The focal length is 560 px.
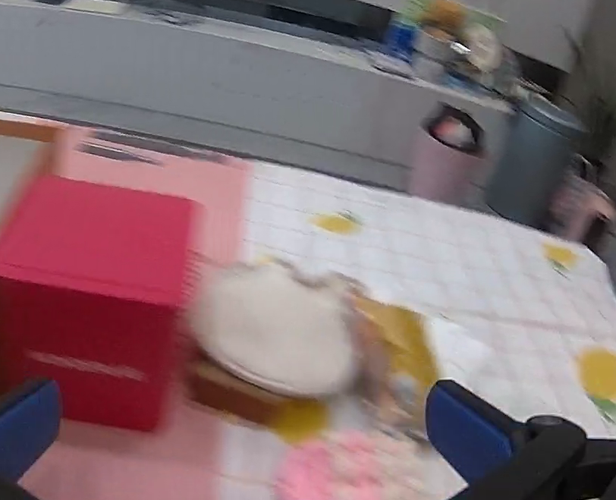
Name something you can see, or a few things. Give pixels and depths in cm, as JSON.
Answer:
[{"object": "cream hat", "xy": [278, 329], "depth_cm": 40.5}, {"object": "red box", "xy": [92, 294], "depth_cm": 27.8}]

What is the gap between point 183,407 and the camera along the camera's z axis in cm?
37.3

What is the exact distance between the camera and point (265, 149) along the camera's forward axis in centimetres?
177.7

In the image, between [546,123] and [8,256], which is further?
[546,123]

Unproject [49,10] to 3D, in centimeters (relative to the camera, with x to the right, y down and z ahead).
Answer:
(-82.0, -78.5, 159.0)

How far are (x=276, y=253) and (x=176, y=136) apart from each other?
124.8 cm

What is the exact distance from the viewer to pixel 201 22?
1788 mm

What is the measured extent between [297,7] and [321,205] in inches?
57.86

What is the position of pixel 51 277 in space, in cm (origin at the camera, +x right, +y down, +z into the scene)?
(-13.5, 1.5, 27.9)

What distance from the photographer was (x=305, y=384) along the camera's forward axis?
37.5 cm

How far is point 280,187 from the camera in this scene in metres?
0.68

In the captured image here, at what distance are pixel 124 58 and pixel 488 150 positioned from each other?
126.8 centimetres

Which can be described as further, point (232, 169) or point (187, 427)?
point (232, 169)

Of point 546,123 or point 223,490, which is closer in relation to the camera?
point 223,490

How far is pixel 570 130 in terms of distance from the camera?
164.0cm

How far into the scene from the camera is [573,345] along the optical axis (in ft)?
1.86

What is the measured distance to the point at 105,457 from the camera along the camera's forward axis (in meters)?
0.32

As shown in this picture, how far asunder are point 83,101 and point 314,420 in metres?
1.68
